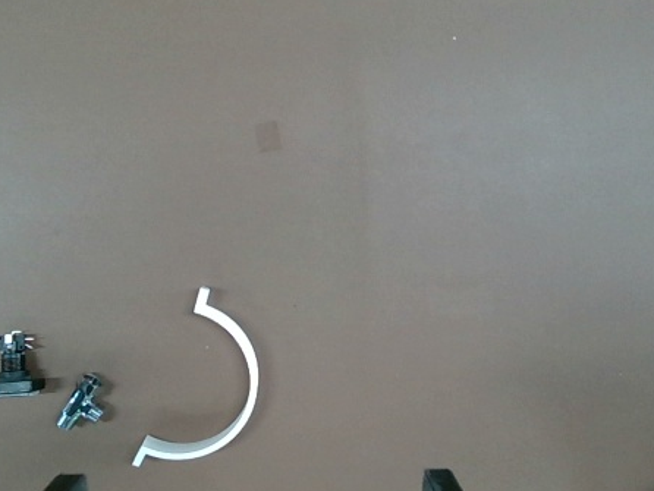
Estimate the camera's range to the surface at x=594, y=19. 24.0 inches
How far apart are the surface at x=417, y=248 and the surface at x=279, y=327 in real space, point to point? 6.5 inches
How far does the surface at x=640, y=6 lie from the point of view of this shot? 24.1 inches
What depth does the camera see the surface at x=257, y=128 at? 22.8 inches
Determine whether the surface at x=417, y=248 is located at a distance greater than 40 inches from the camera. no
